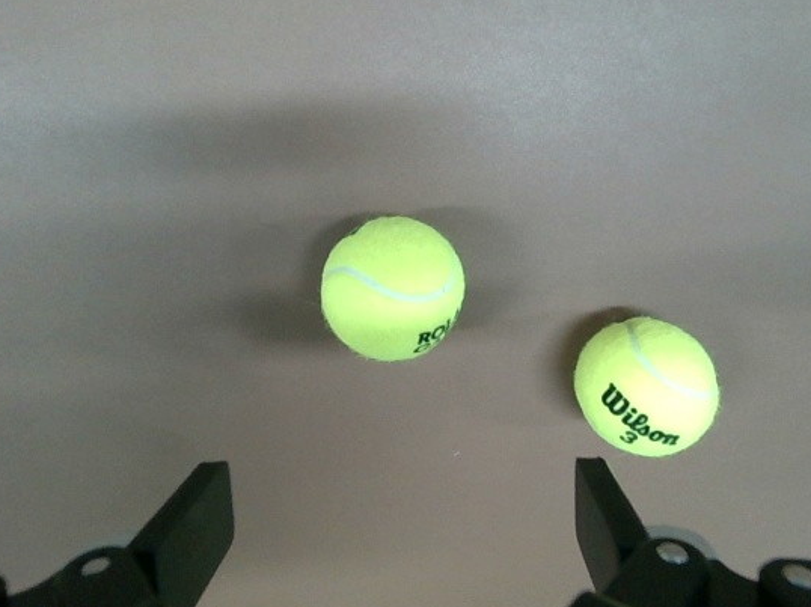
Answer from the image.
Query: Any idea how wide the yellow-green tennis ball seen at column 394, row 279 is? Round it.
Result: roughly 6 centimetres
